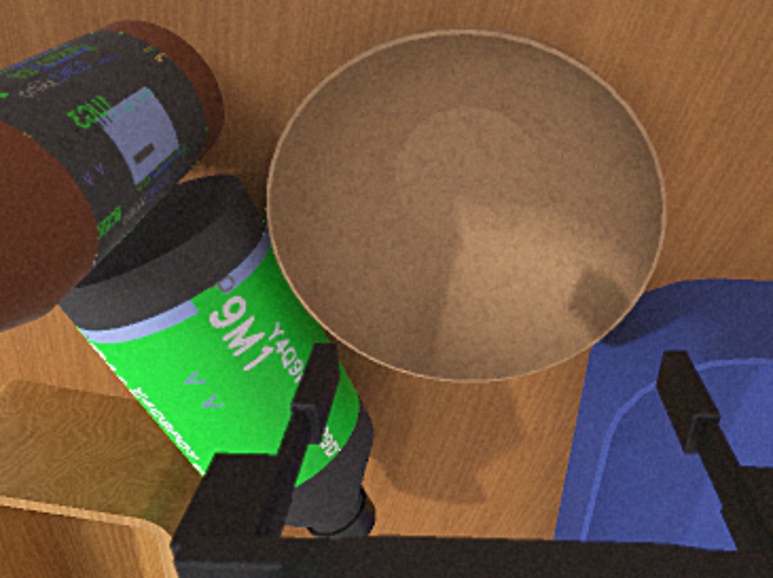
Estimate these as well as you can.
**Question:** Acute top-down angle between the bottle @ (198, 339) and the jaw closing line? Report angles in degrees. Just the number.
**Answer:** 73

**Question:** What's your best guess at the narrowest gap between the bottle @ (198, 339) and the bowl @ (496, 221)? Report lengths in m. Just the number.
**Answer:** 0.009

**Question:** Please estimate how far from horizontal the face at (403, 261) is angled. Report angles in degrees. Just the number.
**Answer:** 39

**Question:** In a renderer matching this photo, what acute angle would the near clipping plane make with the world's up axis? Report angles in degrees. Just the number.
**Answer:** 53

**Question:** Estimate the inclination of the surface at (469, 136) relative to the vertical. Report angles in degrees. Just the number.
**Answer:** 90

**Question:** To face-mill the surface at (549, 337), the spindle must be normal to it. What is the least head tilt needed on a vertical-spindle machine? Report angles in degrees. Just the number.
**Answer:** 71

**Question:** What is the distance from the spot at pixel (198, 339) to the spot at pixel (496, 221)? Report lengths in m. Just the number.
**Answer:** 0.106

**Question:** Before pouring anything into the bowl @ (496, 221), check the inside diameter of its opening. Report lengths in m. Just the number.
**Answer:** 0.111

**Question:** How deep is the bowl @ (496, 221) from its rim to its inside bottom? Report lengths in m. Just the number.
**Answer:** 0.041

